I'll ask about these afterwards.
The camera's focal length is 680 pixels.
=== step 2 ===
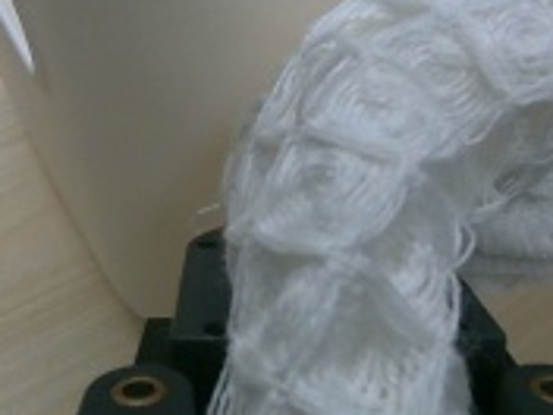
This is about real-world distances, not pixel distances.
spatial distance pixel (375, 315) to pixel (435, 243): 12 millimeters
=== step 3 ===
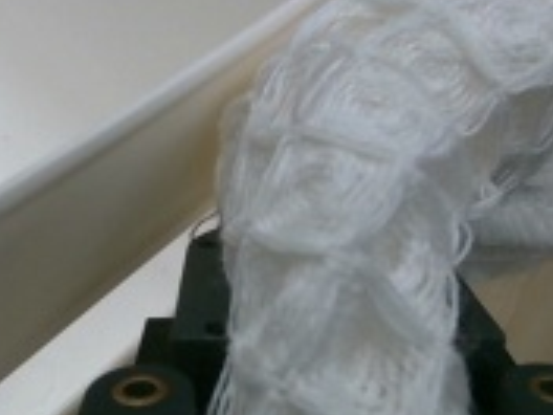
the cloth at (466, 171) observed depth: 81 millimeters
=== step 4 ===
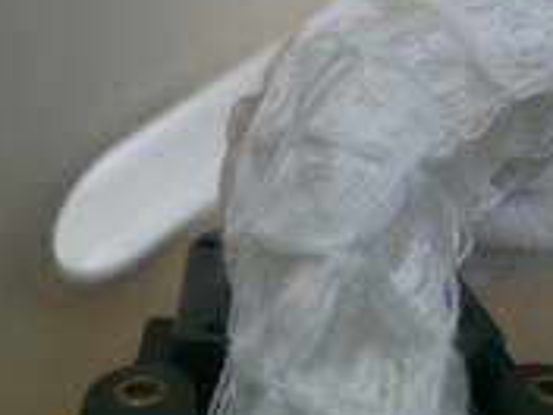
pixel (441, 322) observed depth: 71 millimeters
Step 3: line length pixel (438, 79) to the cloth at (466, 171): 11 millimeters
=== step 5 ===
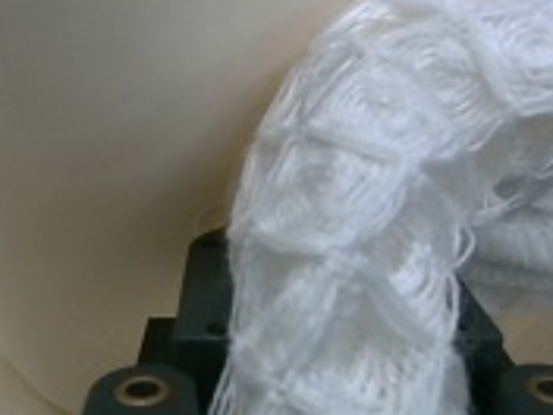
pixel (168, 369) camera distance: 77 millimeters
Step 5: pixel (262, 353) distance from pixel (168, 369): 13 millimeters
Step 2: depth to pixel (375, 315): 71 millimeters
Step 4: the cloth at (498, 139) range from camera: 81 millimeters
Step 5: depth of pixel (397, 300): 71 millimeters
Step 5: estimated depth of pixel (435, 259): 75 millimeters
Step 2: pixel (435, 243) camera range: 76 millimeters
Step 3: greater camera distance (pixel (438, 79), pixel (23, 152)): Pixel (23, 152)
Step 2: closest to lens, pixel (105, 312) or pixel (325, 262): Pixel (325, 262)
